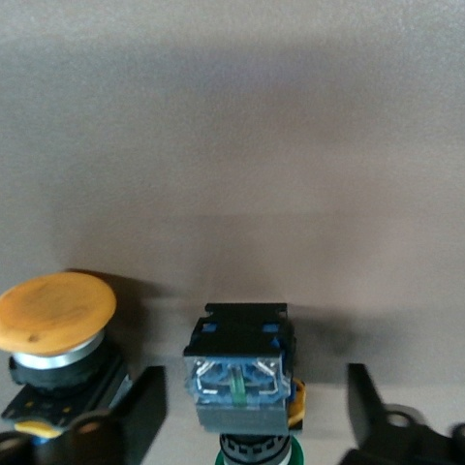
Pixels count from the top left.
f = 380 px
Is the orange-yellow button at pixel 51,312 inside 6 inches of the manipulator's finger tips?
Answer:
Yep.
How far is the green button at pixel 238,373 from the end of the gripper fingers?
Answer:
Approx. 4.4 centimeters.
